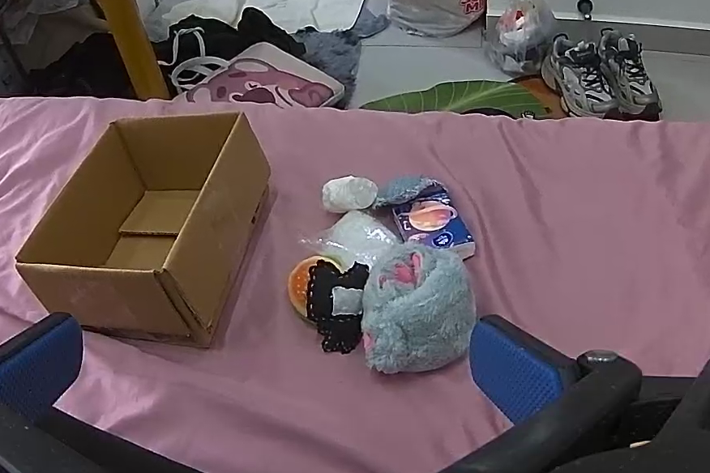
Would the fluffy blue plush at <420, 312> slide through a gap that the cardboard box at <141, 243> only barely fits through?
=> yes
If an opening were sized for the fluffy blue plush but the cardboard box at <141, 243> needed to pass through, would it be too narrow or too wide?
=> too narrow
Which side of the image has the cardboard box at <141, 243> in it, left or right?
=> left
